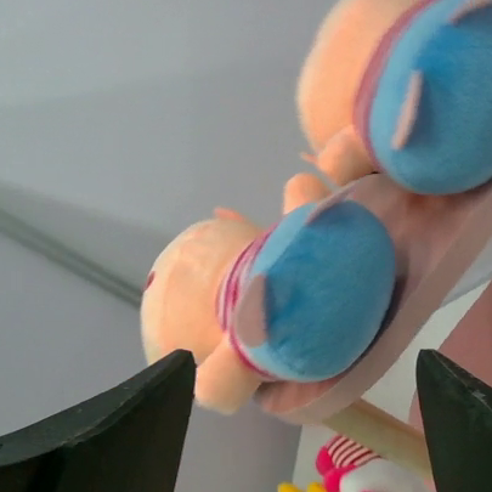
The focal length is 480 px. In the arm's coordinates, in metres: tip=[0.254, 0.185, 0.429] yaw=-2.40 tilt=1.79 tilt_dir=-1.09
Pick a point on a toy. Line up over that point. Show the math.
Toy: at (286, 301)
Going straight down, the gripper lands: right of the picture
Error right in the picture ~ -0.018 m
Error up in the picture ~ 0.059 m
Picture right, in the arm's axes = (cos(yaw), sin(yaw)) = (cos(-2.40), sin(-2.40)) = (-0.737, -0.675)
Picture up, in the arm's axes = (-sin(yaw), cos(yaw)) = (0.675, -0.737)
Move = error right * picture right + error up * picture up = -0.018 * (-0.737, -0.675) + 0.059 * (0.675, -0.737) = (0.053, -0.031) m
Goal = tip + move = (0.254, 0.185) + (0.053, -0.031) = (0.307, 0.154) m
Length of the move = sqrt(0.053**2 + (-0.031)**2) = 0.061 m
Lined up before moving (within 0.02 m)? 0.061 >= 0.02, so no
